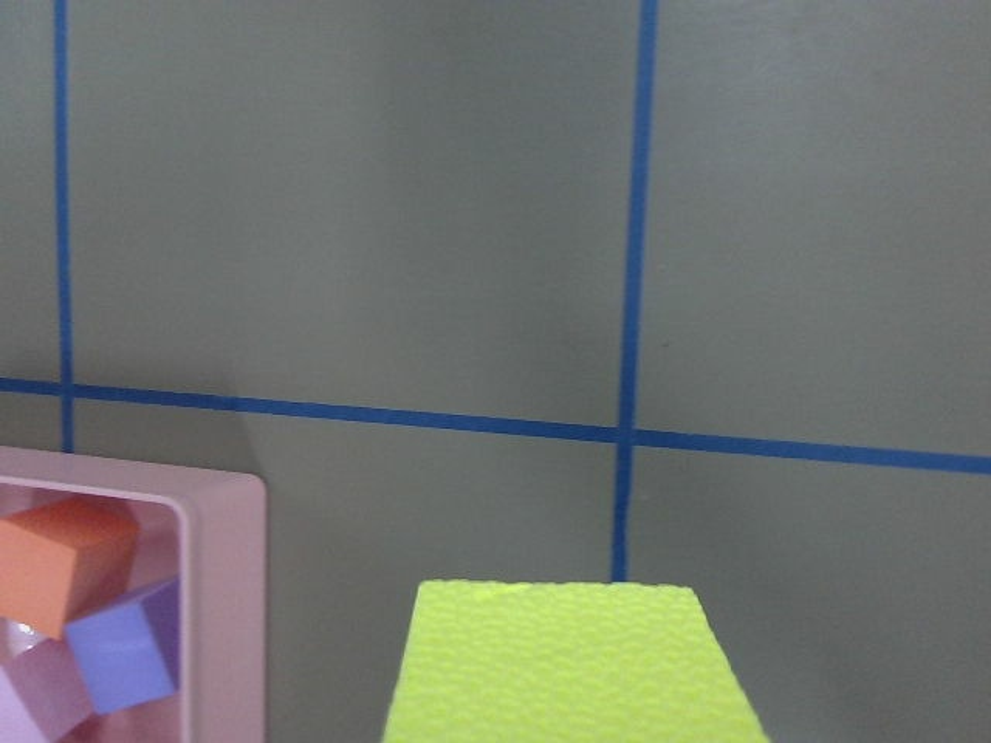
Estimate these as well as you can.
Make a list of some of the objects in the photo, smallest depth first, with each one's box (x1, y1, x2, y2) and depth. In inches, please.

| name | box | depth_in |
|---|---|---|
| pink plastic bin | [0, 447, 266, 743] | 15.8 |
| purple block | [65, 577, 180, 714] | 17.0 |
| orange block | [0, 497, 139, 639] | 17.6 |
| purple block | [0, 639, 93, 743] | 18.6 |

